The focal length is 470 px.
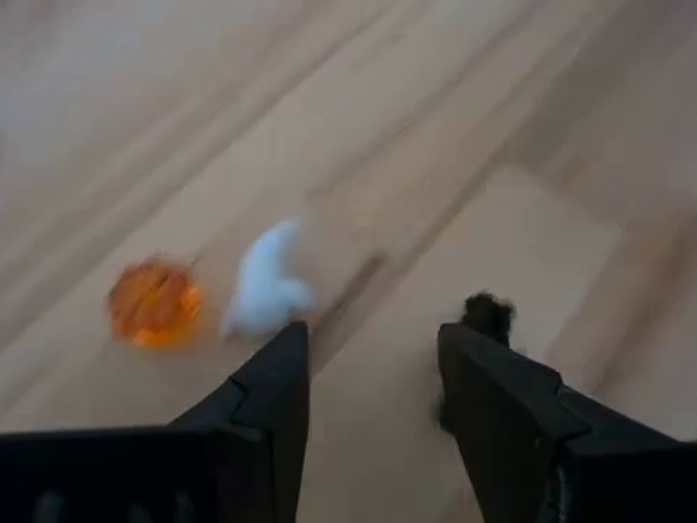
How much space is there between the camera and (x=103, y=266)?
0.133 m

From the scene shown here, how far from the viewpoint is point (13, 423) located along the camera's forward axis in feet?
0.379

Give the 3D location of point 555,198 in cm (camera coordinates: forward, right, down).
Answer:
(14.4, 6.4, -1.9)

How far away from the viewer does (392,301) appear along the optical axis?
0.130 m

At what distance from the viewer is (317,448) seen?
0.376 ft

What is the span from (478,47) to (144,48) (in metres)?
0.119

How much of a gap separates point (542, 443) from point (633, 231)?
0.329ft

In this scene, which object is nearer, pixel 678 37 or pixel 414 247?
pixel 414 247

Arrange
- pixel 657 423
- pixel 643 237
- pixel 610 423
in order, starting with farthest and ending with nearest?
pixel 643 237 → pixel 657 423 → pixel 610 423

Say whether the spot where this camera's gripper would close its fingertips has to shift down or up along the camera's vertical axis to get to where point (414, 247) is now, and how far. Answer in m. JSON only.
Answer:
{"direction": "up", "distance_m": 0.024}

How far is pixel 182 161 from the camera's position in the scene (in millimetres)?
147

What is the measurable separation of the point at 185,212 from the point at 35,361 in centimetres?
5.5

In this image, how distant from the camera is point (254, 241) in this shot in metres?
0.136

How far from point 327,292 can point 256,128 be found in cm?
6.1

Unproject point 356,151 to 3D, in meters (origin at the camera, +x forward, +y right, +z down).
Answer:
(0.150, 0.003, -0.035)

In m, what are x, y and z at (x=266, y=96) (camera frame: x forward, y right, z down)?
(0.158, -0.028, -0.055)

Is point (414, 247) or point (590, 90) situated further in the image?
point (590, 90)

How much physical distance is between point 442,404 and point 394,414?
12 mm

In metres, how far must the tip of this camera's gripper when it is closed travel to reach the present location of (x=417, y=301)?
0.024

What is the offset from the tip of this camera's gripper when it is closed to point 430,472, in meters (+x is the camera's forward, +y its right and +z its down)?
(0.003, 0.009, 0.031)

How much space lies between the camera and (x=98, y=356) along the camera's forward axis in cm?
12.2

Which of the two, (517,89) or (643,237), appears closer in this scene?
(643,237)

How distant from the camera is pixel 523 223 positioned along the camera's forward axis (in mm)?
140

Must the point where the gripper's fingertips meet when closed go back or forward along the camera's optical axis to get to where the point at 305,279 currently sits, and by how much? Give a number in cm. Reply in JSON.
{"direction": "forward", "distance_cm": 2.3}

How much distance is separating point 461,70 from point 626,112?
57 millimetres

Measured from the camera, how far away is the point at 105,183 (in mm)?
143

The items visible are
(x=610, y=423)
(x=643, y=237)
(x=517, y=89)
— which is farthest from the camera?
(x=517, y=89)
